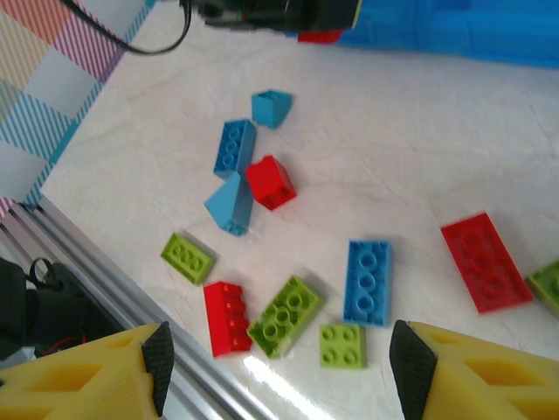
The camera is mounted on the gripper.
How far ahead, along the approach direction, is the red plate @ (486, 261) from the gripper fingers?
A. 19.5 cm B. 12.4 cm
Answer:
B
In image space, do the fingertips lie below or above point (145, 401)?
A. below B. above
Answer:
B
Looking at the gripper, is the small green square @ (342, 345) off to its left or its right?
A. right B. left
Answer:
A
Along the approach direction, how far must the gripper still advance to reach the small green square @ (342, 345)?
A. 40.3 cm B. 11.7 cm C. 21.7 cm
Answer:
B
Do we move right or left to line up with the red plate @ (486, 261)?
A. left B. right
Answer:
B
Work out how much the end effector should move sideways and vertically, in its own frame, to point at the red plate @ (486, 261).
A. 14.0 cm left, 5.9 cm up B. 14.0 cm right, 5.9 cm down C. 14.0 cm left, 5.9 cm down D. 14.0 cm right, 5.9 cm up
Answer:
B
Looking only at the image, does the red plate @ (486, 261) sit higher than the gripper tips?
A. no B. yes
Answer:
B
